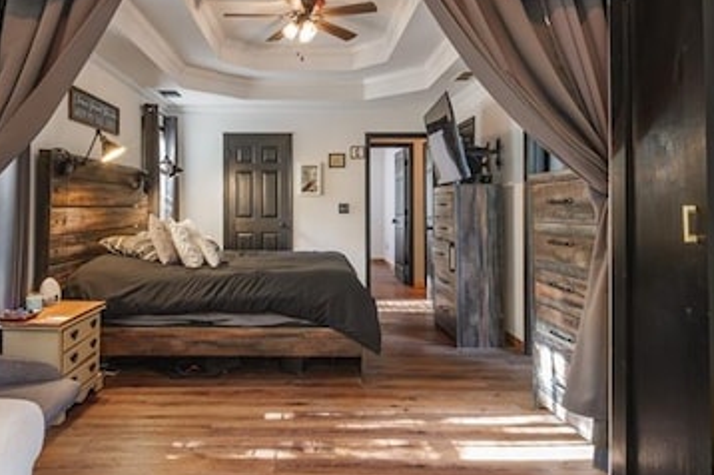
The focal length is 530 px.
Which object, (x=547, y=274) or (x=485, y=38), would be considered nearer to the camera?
(x=485, y=38)

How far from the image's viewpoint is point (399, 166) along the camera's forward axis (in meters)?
8.75

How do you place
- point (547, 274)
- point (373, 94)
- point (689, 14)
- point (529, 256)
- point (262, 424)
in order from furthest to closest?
point (373, 94) → point (529, 256) → point (547, 274) → point (262, 424) → point (689, 14)

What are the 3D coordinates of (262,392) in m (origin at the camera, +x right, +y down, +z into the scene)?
(-0.61, 0.94, 3.31)

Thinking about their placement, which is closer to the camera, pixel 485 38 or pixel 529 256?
pixel 485 38

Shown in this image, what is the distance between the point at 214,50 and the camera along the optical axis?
458cm

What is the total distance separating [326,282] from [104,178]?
2013mm

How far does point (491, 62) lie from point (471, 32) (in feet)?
0.47

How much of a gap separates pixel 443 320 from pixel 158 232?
2.66 m

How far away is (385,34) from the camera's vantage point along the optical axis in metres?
4.84

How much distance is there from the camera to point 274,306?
3.59 metres

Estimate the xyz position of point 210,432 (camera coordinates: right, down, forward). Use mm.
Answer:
(-763, 977, 2711)

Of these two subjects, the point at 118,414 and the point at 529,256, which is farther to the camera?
the point at 529,256

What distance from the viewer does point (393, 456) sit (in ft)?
8.39

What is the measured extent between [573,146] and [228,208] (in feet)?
16.7

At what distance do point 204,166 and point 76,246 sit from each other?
300 cm

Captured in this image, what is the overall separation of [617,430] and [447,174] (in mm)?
3094

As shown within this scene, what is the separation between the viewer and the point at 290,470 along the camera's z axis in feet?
7.80

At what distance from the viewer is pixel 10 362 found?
6.36ft

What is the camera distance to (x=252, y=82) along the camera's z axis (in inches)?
224

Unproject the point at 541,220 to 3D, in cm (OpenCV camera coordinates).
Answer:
(113, -13, 348)

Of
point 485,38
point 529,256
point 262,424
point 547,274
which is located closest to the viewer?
point 485,38

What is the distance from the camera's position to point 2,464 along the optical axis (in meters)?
1.24
